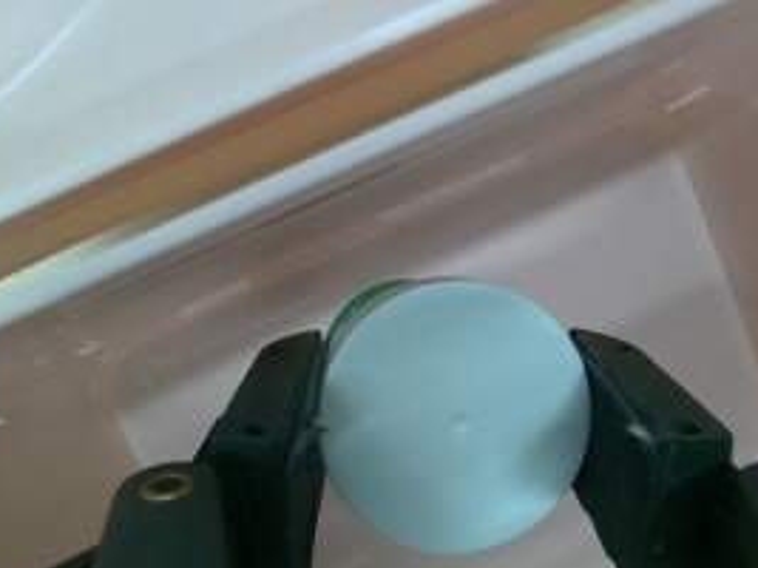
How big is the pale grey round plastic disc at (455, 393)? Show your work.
True size ≈ 4.0 cm
Endpoints: (455, 282), (455, 552)
Size in the image = 552 - 282 = 270 px
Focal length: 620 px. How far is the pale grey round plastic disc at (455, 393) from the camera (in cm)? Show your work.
Distance from the camera = focal length · true size / size in the image = 620 · 4.0 / 270 = 9.2 cm
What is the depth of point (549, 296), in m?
0.20
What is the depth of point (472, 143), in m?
0.19
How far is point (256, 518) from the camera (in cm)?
7.4
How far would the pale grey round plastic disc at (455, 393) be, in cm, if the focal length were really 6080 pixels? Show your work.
Distance from the camera = focal length · true size / size in the image = 6080 · 4.0 / 270 = 90.1 cm
